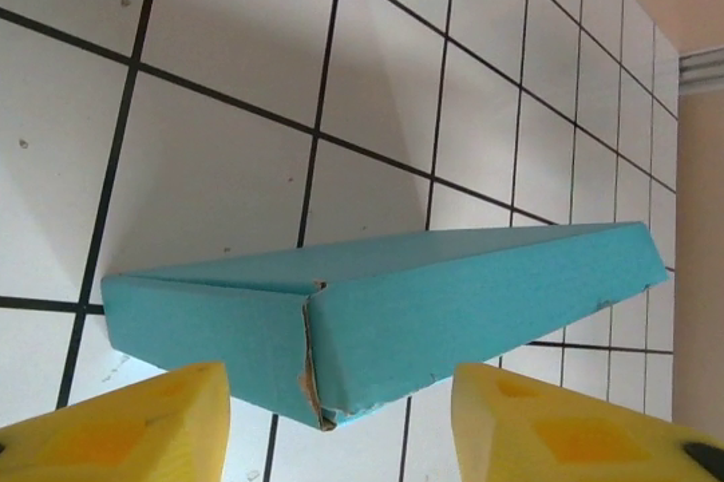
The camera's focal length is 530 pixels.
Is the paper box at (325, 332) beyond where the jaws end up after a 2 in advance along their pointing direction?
No
